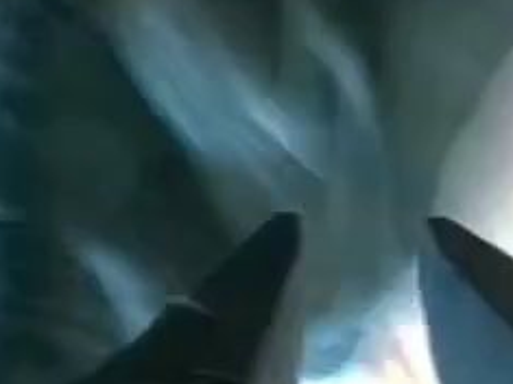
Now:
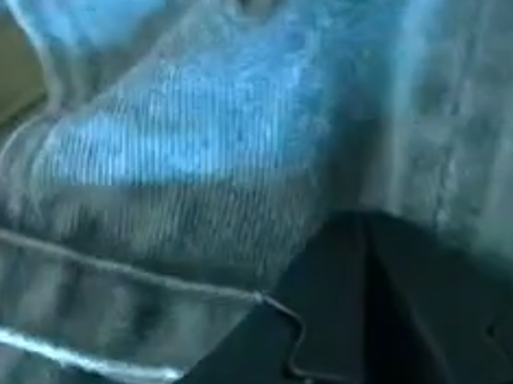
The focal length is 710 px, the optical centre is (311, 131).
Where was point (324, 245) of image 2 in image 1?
on the gripper
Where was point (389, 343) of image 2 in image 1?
on the gripper
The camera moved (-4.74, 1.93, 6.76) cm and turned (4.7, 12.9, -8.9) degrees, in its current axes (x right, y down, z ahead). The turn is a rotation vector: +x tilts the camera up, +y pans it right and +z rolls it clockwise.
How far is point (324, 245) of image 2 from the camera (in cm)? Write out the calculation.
Same point in image 1: it moves with the camera, so can't triangulate
Depth by eye ~ 9.2 cm
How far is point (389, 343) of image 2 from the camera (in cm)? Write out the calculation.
Same point in image 1: it moves with the camera, so can't triangulate
Depth by eye ~ 8.2 cm
